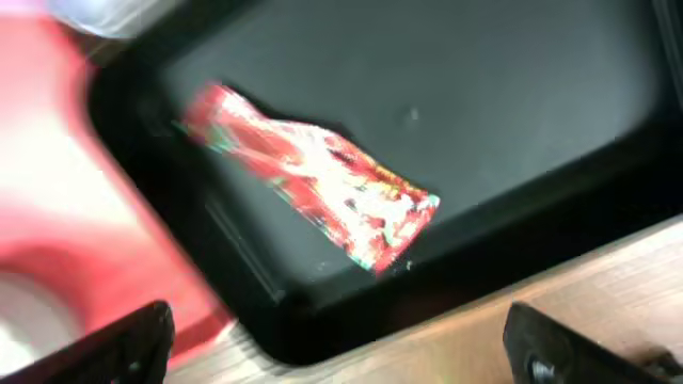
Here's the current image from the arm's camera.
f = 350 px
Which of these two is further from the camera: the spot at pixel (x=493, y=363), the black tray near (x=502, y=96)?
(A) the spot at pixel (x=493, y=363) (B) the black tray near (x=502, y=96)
A
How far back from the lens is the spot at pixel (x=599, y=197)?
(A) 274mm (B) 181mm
B
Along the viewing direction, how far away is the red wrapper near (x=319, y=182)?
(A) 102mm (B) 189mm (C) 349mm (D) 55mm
B
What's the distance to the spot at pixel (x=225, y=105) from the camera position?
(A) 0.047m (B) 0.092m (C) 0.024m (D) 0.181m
D
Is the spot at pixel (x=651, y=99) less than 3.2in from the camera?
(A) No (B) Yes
A
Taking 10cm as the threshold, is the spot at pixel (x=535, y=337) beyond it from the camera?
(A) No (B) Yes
A
